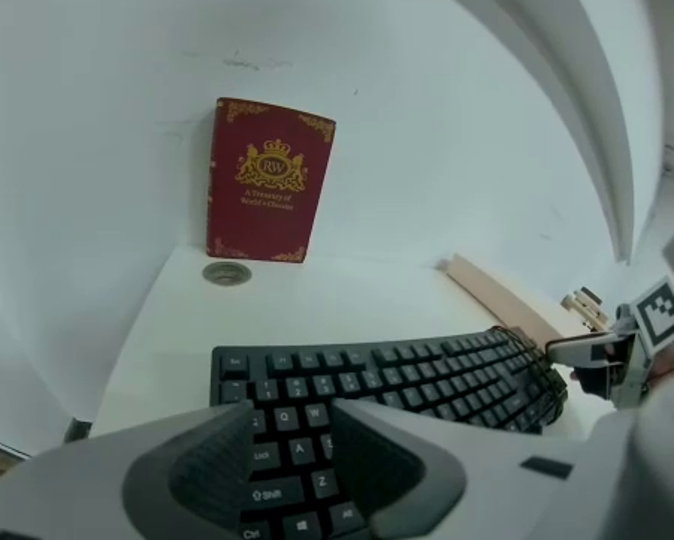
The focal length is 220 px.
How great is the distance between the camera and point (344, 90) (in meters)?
0.306

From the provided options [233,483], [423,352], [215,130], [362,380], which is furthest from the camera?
[215,130]

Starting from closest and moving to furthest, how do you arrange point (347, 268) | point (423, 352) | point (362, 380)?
point (362, 380)
point (423, 352)
point (347, 268)

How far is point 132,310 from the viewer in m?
0.302

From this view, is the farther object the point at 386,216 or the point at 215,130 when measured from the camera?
the point at 386,216

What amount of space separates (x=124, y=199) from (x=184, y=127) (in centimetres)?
14.1

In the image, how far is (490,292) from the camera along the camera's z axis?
437 mm

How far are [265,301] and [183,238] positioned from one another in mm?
186

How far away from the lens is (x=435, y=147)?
41.0 centimetres

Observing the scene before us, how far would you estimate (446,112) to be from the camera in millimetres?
383

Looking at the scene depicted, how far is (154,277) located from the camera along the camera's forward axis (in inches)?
11.85

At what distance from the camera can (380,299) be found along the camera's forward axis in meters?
0.342

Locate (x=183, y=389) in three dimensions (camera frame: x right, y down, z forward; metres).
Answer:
(-0.112, 0.090, 0.128)

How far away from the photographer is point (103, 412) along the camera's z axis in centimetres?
8.3

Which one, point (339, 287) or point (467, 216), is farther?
point (467, 216)

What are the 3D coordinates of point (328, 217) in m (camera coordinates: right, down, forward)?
(-0.014, -0.092, 0.395)

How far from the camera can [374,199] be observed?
16.27 inches

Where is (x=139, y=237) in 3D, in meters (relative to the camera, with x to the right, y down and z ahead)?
(-0.305, -0.060, 0.270)

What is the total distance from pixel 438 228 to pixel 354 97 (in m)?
0.320

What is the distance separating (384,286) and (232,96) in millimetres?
371

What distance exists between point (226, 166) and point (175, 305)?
190 millimetres

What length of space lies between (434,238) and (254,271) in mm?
403
